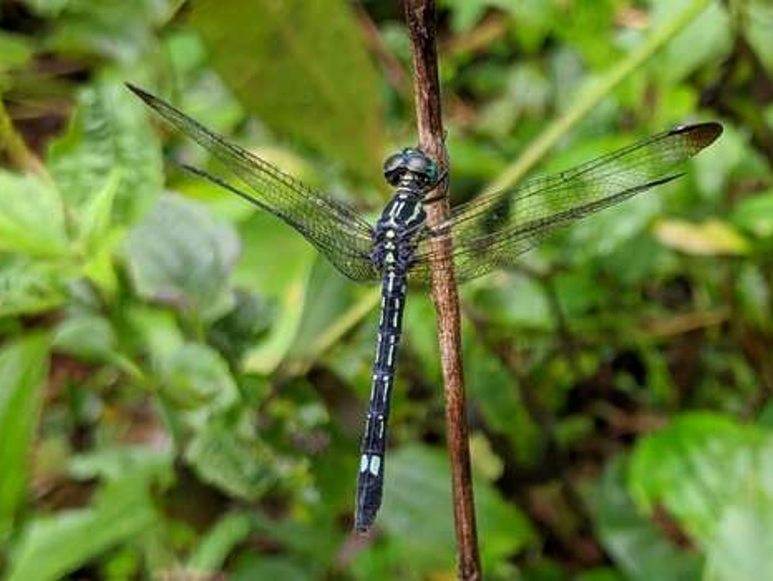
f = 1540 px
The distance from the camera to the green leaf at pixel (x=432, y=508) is 13.1 inches.
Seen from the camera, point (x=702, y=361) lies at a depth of 16.0 inches.
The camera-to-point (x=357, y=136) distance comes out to 13.6 inches.
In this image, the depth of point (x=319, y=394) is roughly 12.5 inches.
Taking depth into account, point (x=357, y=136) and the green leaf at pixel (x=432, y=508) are 3.3 inches apart.
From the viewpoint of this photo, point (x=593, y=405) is 16.5 inches away.
